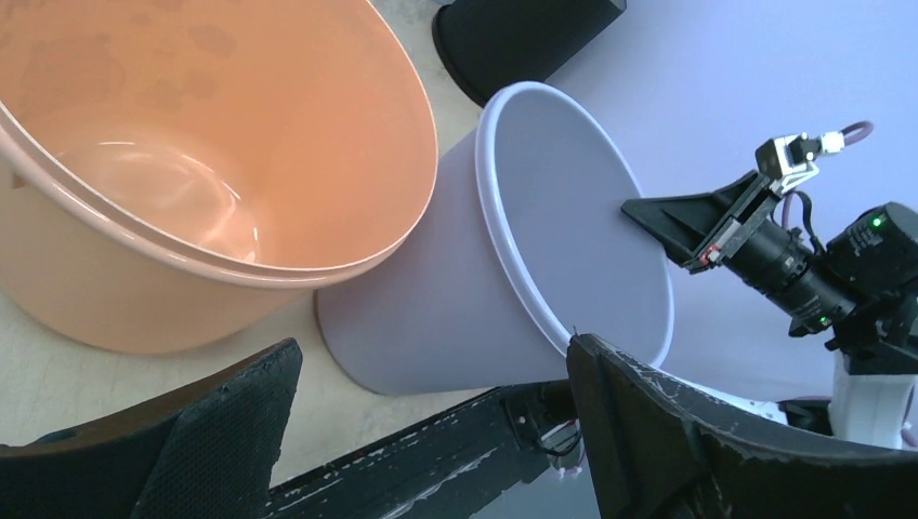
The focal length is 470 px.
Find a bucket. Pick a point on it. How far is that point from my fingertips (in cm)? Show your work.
Where the fingertips would meet: pixel (441, 342), depth ≈ 14.8 cm
Bucket: pixel (419, 327), depth ≈ 36.4 cm
Forward = object depth - fingertip depth = 36.4 - 14.8 = 21.6 cm
Right of the fingertips ≈ -2.9 cm
Down from the fingertips ≈ 2.4 cm
Total distance = √(forward² + right² + down²) = √(21.6² + (-2.9)² + 2.4²) = 21.9 cm
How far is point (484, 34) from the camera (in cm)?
78.0
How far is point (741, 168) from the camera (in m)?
0.75
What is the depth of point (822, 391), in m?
0.71
